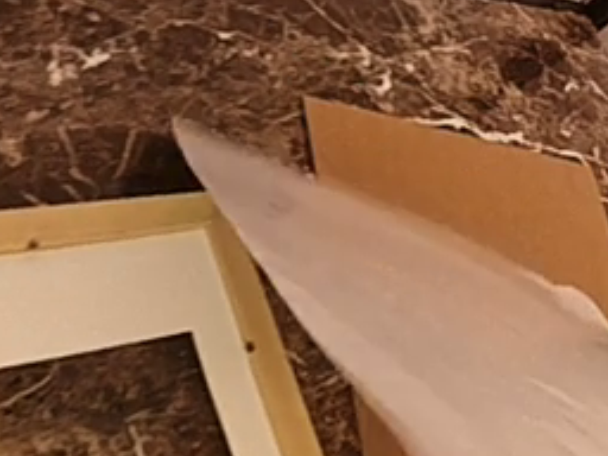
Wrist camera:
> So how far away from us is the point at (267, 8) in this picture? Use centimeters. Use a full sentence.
The point at (267, 8) sits 53.6 centimeters from the camera.
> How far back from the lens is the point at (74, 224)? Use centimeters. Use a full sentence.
The estimated depth of the point at (74, 224) from the camera is 36.3 centimeters.
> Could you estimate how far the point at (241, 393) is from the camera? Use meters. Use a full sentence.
In this image, the depth of the point at (241, 393) is roughly 0.382 meters.
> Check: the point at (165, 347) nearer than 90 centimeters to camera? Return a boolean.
True
